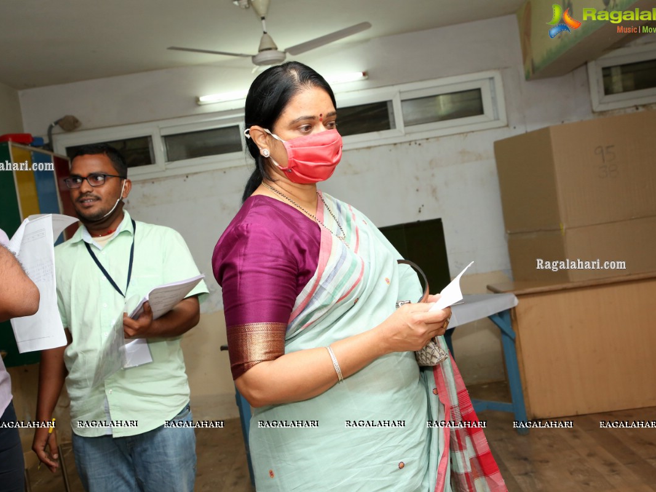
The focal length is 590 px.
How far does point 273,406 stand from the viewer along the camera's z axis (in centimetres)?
111

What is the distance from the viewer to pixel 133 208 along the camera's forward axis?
180 inches

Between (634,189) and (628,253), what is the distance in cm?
38

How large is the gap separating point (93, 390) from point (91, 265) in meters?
0.38

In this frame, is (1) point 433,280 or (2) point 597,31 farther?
(1) point 433,280

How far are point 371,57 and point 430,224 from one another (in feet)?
5.02

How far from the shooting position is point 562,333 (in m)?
3.48

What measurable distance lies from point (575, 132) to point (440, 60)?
1.43 m

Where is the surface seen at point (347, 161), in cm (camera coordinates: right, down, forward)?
(15, -65, 454)

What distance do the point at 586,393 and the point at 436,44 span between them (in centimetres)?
271

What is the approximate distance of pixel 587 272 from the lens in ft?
11.3

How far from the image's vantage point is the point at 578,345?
11.4ft

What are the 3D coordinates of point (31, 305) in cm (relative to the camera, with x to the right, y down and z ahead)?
(-57, 11, 112)

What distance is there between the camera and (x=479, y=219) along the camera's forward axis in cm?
454

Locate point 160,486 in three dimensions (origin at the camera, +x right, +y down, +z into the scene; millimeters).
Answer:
(-490, 702, 1712)

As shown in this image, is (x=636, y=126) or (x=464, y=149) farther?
(x=464, y=149)

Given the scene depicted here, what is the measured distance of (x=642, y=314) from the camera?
3.43 m

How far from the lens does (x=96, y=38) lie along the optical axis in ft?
12.2

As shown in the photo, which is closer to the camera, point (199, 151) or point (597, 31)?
point (597, 31)

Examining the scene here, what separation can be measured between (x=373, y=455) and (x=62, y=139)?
4.26 metres

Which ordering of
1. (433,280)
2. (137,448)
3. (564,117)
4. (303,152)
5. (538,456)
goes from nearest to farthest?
(303,152), (137,448), (538,456), (433,280), (564,117)

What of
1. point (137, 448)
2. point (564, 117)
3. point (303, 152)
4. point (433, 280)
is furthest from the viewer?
point (564, 117)

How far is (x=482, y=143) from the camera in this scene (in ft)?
14.8
